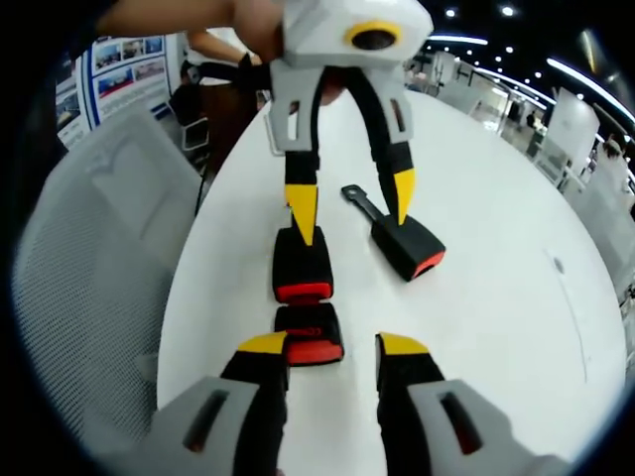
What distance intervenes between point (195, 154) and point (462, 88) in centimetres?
228.9

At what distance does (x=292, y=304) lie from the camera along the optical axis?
0.16m

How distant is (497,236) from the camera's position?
237mm

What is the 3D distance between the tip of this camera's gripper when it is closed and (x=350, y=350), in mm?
43

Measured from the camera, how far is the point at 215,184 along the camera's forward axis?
11.68 inches

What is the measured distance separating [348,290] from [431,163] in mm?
331

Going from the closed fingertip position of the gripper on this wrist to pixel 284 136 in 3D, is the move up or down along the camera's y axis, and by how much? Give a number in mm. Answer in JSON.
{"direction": "up", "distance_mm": 126}

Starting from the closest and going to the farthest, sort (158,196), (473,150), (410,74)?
1. (158,196)
2. (473,150)
3. (410,74)

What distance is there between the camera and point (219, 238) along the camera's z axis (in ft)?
0.74

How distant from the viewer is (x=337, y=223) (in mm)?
244

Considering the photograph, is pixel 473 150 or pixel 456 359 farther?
pixel 473 150

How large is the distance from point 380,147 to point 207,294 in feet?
0.66

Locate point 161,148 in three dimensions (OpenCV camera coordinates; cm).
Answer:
(-22.2, -12.8, 20.2)

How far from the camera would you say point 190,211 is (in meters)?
0.27

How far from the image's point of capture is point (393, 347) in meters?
0.09

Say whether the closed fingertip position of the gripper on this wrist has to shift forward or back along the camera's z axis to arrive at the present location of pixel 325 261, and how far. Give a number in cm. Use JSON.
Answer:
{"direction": "forward", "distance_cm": 4.8}

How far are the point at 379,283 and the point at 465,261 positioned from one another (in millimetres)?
120

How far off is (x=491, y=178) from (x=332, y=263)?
1.456 ft

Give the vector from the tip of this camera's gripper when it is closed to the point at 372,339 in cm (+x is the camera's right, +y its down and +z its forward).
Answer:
(3.8, 2.1, 3.3)

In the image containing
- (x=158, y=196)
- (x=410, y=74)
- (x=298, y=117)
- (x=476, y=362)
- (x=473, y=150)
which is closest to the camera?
(x=298, y=117)

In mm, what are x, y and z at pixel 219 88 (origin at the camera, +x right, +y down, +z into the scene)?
(-448, -663, 648)

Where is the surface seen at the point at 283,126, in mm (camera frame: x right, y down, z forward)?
(-24, -70, 113)

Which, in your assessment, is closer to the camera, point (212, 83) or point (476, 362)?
point (476, 362)

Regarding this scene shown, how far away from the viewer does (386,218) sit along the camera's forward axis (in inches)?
8.51

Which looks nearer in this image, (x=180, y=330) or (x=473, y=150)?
(x=180, y=330)

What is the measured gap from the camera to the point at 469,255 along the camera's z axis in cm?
21.5

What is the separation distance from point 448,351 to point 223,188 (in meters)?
0.35
